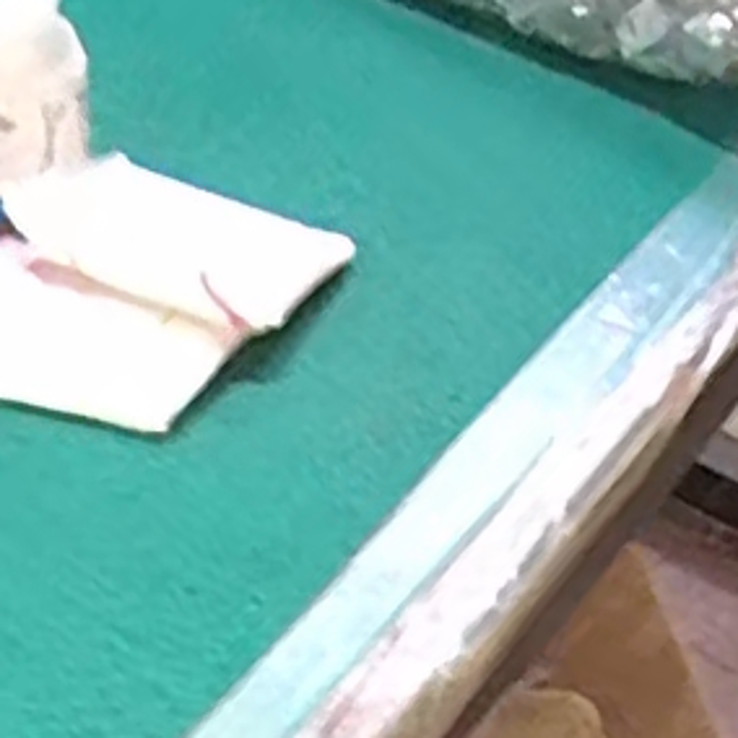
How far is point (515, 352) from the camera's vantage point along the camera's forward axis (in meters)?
0.525

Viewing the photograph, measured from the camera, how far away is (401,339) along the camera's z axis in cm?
52.5

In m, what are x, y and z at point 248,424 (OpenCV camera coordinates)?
(-0.040, 0.019, 0.487)

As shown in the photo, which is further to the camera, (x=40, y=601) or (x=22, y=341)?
(x=22, y=341)

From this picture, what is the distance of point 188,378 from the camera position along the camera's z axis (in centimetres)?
48.9

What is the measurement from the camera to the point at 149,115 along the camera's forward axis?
2.117ft

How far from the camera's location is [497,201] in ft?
1.920

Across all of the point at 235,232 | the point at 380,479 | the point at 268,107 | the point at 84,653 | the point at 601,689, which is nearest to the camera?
the point at 84,653

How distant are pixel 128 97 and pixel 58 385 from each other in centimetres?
20.6

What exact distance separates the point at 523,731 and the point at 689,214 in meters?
0.306

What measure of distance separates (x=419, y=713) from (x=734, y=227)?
0.908 ft

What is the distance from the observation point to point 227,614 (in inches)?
16.78

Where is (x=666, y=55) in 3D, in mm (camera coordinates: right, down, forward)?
(133, -141, 639)

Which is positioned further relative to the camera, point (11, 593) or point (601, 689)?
point (601, 689)

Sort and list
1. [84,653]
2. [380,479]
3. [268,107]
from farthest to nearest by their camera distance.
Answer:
[268,107], [380,479], [84,653]

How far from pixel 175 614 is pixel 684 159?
32.9cm

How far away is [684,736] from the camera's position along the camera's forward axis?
89.8 centimetres

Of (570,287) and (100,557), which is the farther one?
(570,287)

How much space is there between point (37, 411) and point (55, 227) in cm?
7.6

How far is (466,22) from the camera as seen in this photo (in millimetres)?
701

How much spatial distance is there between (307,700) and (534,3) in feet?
1.249

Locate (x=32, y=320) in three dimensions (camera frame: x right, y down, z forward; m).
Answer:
(-0.115, -0.017, 0.509)

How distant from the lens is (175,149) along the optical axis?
24.72 inches
